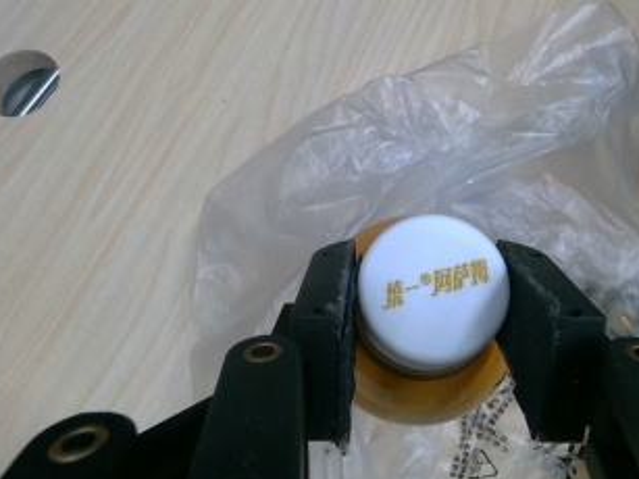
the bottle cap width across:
0.030 metres
